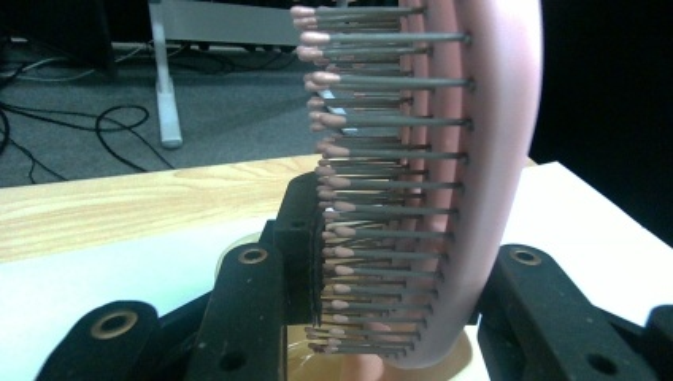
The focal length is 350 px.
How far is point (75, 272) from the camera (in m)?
0.224
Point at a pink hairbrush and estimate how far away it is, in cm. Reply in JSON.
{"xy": [476, 159], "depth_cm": 6.0}
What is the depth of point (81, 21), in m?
1.204
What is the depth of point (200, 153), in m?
1.267
